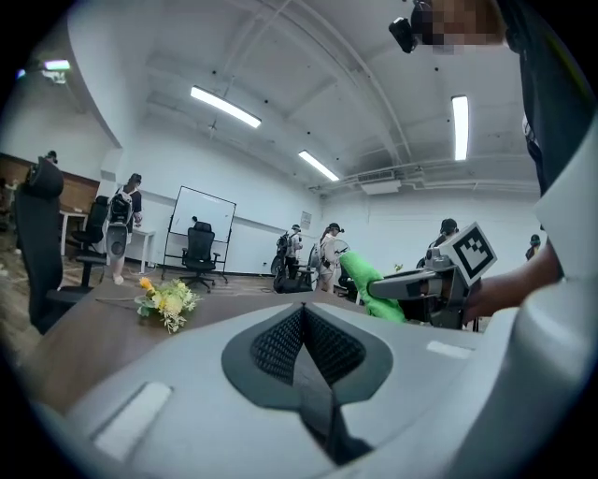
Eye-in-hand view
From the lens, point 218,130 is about 2.3 metres away.
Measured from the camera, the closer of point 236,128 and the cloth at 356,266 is the cloth at 356,266.
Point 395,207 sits 3.2 metres from the camera.
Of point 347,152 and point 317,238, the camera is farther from point 317,238.
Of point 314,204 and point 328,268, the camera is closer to point 328,268.
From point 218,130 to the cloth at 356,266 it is 3.6 metres.
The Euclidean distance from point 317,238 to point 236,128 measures 3.9 metres.
